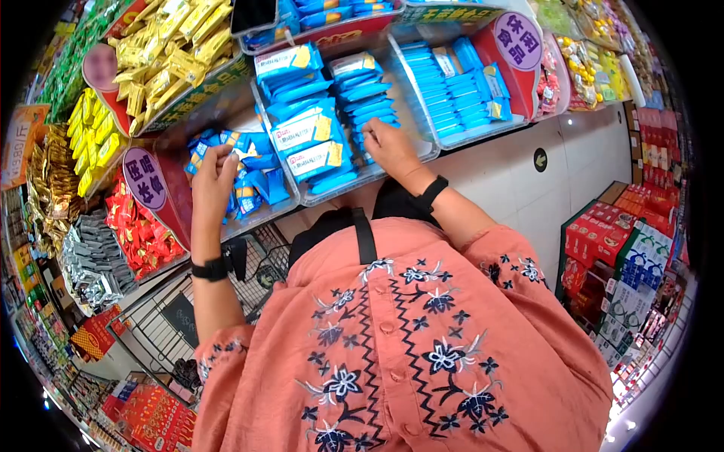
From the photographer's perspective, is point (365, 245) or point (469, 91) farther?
point (469, 91)

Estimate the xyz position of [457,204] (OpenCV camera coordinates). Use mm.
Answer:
(175, -33, 345)

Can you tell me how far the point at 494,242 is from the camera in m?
0.28

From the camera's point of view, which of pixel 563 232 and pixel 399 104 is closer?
pixel 399 104

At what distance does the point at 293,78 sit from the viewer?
35.7cm

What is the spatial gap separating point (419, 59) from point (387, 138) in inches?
11.10

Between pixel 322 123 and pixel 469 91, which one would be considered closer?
pixel 322 123

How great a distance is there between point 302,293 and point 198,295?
0.618 feet

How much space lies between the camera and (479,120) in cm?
49.7

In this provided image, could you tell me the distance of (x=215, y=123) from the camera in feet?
1.61

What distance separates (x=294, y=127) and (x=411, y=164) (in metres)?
0.21

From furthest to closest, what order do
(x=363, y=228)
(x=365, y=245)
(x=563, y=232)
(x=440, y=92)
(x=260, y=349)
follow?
(x=563, y=232), (x=440, y=92), (x=363, y=228), (x=365, y=245), (x=260, y=349)

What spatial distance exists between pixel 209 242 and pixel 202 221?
0.108 ft

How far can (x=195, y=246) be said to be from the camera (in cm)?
29.1

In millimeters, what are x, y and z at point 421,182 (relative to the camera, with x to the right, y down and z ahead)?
(122, -71, 372)

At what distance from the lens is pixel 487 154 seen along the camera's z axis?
125.5 centimetres

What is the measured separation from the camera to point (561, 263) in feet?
5.10

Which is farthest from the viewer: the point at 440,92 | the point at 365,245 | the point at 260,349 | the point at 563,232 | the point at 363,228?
the point at 563,232

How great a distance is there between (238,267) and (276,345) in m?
0.20

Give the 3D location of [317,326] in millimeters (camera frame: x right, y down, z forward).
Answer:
(-32, 103, 217)

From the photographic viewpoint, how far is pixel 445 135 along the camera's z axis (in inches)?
19.68

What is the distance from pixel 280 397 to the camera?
5.64 inches

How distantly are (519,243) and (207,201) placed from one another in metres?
0.46
